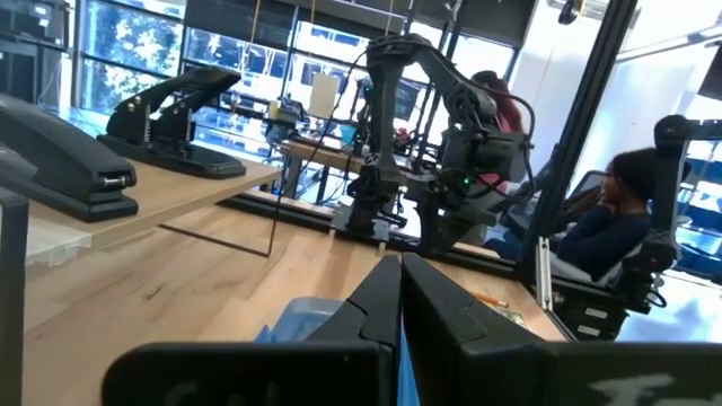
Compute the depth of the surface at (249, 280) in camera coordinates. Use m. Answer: Close to 0.52 meters.
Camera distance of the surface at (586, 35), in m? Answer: Its depth is about 3.38 meters.
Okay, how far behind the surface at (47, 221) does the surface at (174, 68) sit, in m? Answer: The surface at (174, 68) is 3.35 meters farther back.
